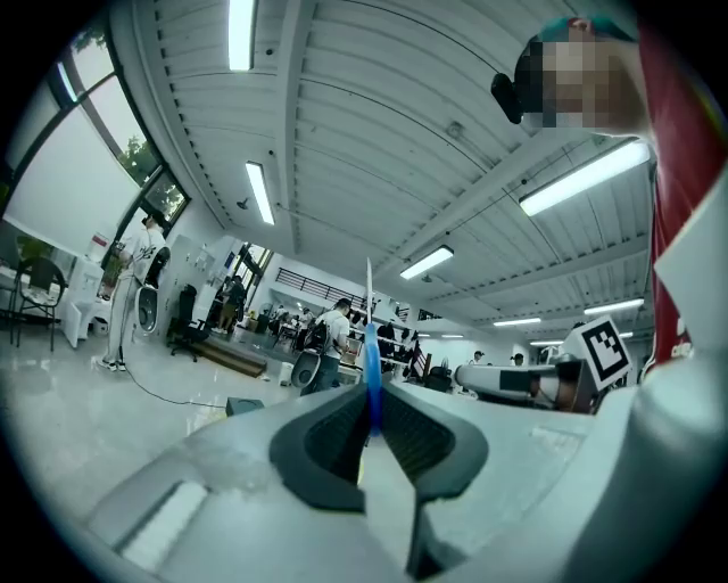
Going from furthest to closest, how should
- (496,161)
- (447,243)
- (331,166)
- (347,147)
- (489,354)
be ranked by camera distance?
(489,354), (447,243), (331,166), (347,147), (496,161)

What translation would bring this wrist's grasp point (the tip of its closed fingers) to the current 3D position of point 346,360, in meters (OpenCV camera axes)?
(-0.339, 0.992, 2.518)

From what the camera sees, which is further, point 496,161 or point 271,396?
point 271,396

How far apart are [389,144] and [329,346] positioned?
7.230 ft

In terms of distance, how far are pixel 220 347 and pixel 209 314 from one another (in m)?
1.471

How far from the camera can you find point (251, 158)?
1.591 metres

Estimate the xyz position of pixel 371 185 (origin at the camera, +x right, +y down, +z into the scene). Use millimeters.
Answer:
(47, -1236, 1742)

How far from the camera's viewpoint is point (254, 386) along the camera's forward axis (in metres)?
2.161

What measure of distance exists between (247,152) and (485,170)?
2626 mm

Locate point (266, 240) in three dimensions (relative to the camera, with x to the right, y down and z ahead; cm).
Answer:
(-223.2, -120.3, 342.0)

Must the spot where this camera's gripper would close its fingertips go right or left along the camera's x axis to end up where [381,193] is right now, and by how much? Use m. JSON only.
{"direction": "right", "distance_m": 0.159}

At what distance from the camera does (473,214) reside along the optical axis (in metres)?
1.675

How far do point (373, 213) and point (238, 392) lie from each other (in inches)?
118.09

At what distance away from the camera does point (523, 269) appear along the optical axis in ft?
7.051

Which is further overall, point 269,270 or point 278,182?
point 269,270

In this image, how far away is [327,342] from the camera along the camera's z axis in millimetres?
1969

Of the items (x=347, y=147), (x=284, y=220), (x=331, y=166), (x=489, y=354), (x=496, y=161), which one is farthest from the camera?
(x=489, y=354)

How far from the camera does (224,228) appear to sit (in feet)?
10.404

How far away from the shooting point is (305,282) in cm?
510.1

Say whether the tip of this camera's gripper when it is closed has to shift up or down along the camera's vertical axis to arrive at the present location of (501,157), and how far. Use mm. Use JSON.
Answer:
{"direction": "up", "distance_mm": 1210}

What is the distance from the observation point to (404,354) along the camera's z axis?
11.720 ft

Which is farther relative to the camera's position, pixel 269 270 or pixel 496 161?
pixel 269 270

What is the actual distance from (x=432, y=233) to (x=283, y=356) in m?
4.028

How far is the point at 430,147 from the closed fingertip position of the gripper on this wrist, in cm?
177.3

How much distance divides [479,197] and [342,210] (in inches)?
67.01

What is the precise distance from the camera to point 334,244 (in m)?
3.194

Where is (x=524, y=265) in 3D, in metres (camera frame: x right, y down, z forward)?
(2.420, -0.445, 2.077)
